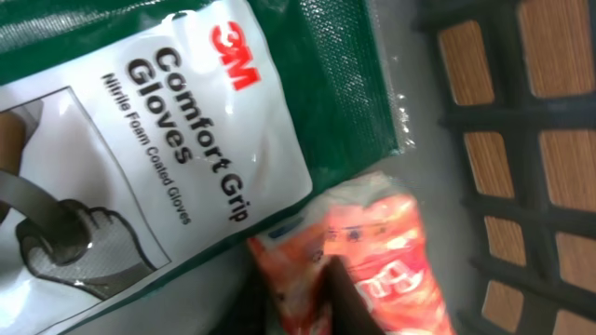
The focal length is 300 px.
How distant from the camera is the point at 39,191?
65 millimetres

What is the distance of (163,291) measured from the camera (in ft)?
0.295

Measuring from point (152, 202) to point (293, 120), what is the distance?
45 millimetres

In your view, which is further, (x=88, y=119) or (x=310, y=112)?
(x=310, y=112)

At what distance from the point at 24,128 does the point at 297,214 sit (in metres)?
0.069

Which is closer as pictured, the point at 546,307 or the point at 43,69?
the point at 43,69

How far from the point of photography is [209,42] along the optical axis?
74 mm

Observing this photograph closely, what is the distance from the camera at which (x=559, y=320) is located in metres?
0.100

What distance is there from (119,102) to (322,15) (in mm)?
60

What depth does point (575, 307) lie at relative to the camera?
0.095m

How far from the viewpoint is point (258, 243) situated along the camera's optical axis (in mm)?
88

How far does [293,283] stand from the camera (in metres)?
0.081

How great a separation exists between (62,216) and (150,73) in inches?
1.49

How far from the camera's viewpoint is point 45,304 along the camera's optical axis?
2.66 inches

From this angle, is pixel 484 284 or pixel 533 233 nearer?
pixel 533 233

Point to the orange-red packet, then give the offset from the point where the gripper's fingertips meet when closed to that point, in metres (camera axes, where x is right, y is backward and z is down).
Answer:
(382, 251), offset (0.027, 0.000, -0.007)

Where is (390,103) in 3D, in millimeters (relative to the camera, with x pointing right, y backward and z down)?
(32, -106, -23)

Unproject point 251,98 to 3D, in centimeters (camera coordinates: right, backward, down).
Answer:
(-1.2, -8.1, -1.9)
